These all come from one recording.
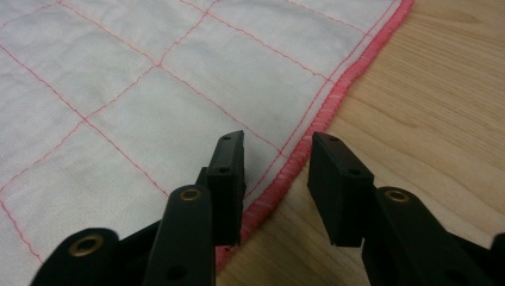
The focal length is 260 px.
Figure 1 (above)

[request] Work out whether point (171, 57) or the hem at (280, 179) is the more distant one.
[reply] point (171, 57)
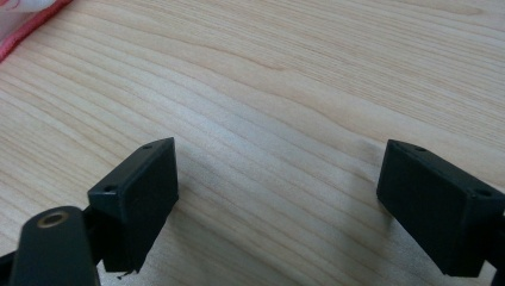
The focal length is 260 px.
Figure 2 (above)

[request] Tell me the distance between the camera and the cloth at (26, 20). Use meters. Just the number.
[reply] 0.143
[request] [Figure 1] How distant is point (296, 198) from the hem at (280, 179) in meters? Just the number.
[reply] 0.010
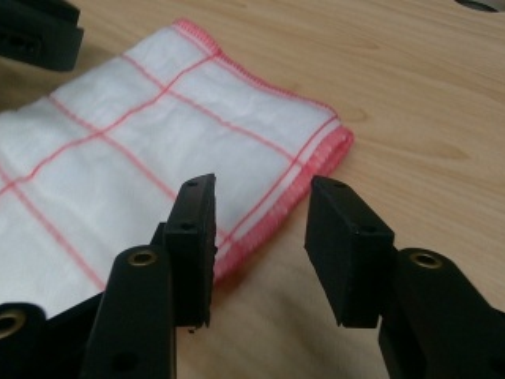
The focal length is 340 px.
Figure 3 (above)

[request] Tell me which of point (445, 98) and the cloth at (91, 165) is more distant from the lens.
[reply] point (445, 98)
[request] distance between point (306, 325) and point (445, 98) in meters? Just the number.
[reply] 0.151
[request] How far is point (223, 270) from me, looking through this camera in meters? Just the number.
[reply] 0.130
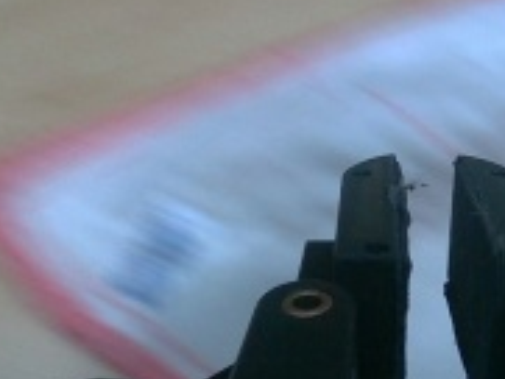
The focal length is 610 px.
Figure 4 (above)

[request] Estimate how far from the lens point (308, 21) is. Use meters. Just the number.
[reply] 0.201
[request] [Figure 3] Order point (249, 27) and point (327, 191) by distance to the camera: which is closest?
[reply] point (327, 191)
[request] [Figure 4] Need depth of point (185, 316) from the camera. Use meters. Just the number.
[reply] 0.154
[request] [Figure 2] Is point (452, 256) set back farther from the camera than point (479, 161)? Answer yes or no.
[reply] No
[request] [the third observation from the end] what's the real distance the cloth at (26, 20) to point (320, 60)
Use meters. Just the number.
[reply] 0.162
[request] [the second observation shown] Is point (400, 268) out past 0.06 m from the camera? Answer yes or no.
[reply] Yes
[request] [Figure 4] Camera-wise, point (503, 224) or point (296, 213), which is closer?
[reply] point (503, 224)
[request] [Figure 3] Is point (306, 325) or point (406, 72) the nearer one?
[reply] point (306, 325)
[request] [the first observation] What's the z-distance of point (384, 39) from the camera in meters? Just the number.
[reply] 0.149
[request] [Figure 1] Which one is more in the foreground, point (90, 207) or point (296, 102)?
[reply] point (90, 207)
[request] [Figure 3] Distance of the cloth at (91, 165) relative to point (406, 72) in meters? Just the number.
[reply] 0.183
